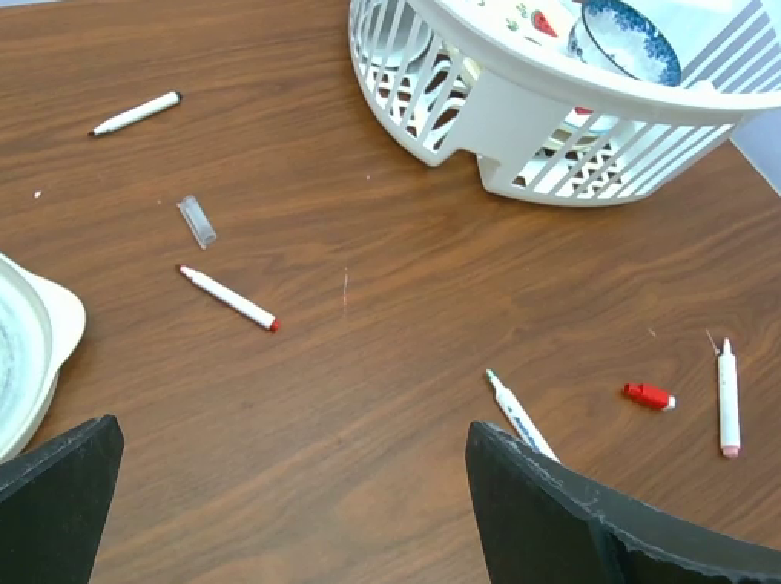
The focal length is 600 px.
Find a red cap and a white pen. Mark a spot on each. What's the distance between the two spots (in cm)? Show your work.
Red cap: pixel (646, 396), depth ≈ 47.1 cm
White pen: pixel (172, 97), depth ≈ 50.7 cm
Offset in the image plane ≈ 46.0 cm
Depth offset = 50.7 - 47.1 = 3.6 cm
Distance = √(offset in the image plane² + depth offset²) = √(46.0² + 3.6²) = 46.1 cm
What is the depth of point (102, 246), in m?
0.44
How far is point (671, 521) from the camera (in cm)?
8.8
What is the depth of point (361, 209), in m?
0.51
